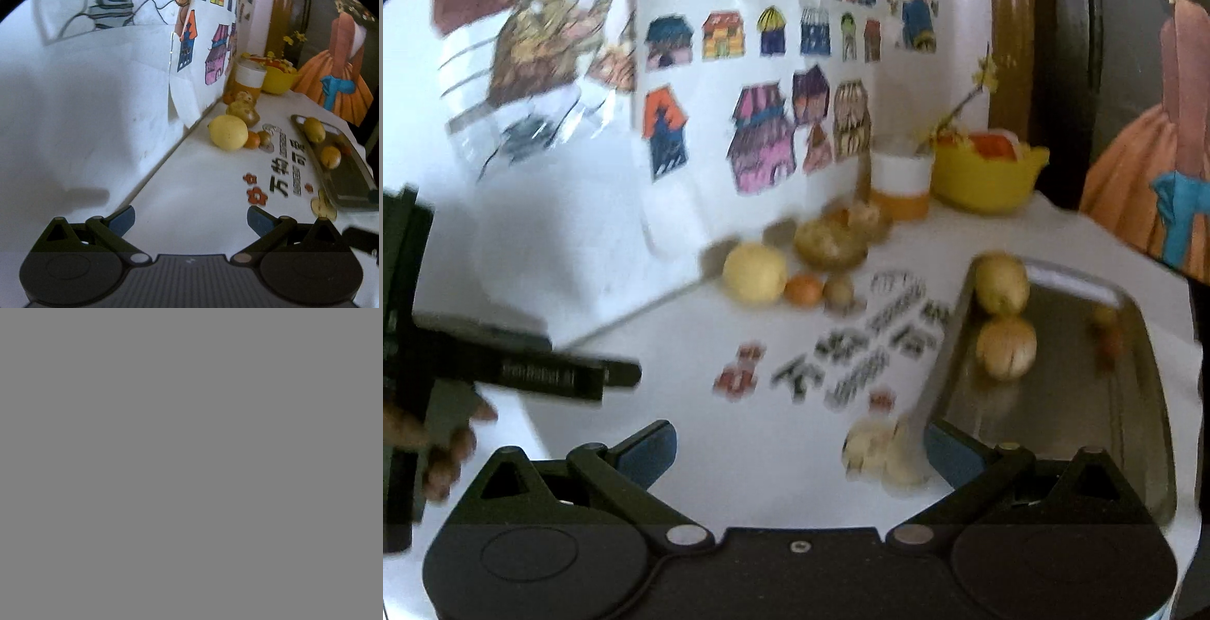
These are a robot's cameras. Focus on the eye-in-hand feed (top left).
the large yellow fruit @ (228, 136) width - 6.0 centimetres.
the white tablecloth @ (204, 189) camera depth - 21.9 centimetres.
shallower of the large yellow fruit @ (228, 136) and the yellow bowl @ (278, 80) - The large yellow fruit.
